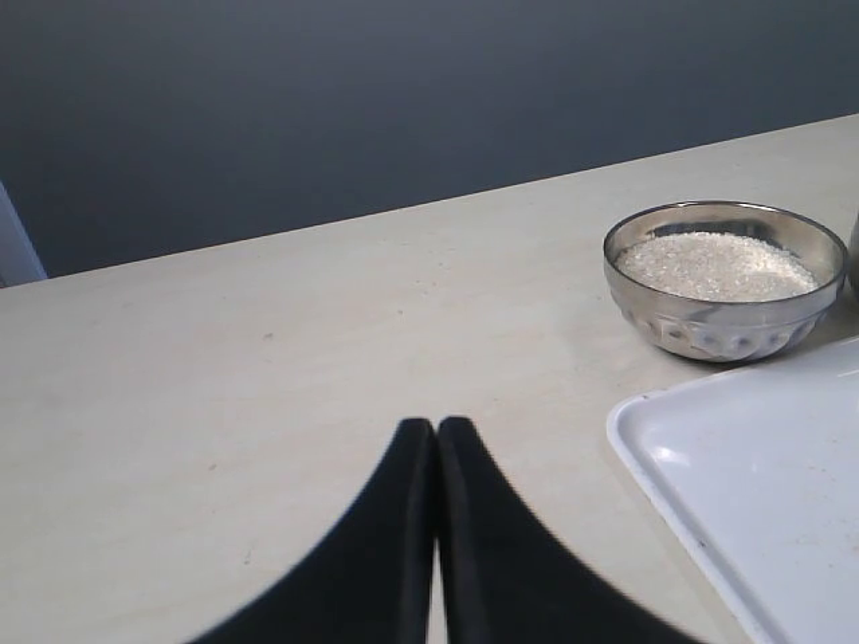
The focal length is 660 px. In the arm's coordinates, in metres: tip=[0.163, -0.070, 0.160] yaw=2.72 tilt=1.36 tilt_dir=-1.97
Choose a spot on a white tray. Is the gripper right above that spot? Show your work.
White tray: pixel (752, 498)
Going straight down, the gripper lands: below the picture
Error right in the picture ~ 0.146 m
Error up in the picture ~ 0.144 m
Picture right, in the arm's axes = (cos(yaw), sin(yaw)) = (cos(2.72), sin(2.72)) = (-0.912, 0.409)
Picture up, in the arm's axes = (-sin(yaw), cos(yaw)) = (-0.409, -0.912)
Move = error right * picture right + error up * picture up = 0.146 * (-0.912, 0.409) + 0.144 * (-0.409, -0.912) = (-0.192, -0.072) m
New position = tip + move = (0.163, -0.070) + (-0.192, -0.072) = (-0.029, -0.142) m
Distance to move = sqrt((-0.192)**2 + (-0.072)**2) = 0.205 m
Lined up (within 0.02 m)? 0.205 >= 0.02, so no
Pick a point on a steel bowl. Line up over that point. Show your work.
Steel bowl: pixel (724, 278)
Going straight down, the gripper lands: below the picture
Error right in the picture ~ 0.189 m
Error up in the picture ~ 0.310 m
Picture right, in the arm's axes = (cos(yaw), sin(yaw)) = (cos(2.72), sin(2.72)) = (-0.912, 0.409)
Picture up, in the arm's axes = (-sin(yaw), cos(yaw)) = (-0.409, -0.912)
Move = error right * picture right + error up * picture up = 0.189 * (-0.912, 0.409) + 0.310 * (-0.409, -0.912) = (-0.299, -0.205) m
New position = tip + move = (0.163, -0.070) + (-0.299, -0.205) = (-0.136, -0.275) m
Distance to move = sqrt((-0.299)**2 + (-0.205)**2) = 0.363 m
Lined up to begin with (within 0.02 m)? 0.363 >= 0.02, so no
